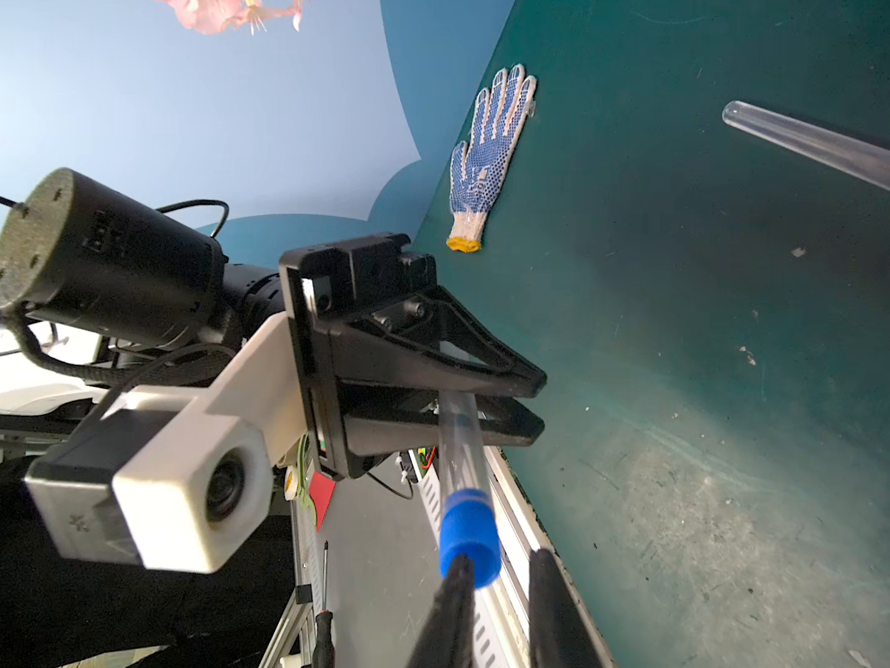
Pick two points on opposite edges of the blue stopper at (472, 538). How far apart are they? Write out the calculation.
Real span ≈ 1.5 cm
Opposite edges: (439, 538), (498, 538)
Apparent span = 498 - 439 = 59 px
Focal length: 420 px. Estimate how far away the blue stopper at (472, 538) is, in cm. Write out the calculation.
Depth = focal length · real span / apparent span = 420 · 1.5 / 59 = 10.7 cm
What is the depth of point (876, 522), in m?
0.192
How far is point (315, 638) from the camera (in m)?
0.636
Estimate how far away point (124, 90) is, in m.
0.502
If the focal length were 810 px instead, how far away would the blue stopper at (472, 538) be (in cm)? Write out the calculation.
Depth = focal length · real span / apparent span = 810 · 1.5 / 59 = 20.6 cm
